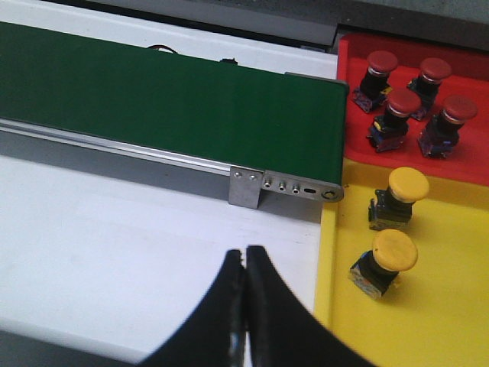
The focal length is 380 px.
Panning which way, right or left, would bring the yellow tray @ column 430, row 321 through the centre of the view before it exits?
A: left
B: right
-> B
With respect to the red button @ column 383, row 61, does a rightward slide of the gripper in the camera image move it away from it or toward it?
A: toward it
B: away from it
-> A
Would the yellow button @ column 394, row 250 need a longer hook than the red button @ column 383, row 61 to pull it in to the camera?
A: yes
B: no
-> B
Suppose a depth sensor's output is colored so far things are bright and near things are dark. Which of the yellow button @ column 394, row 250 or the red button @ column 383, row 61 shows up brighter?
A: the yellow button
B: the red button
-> B
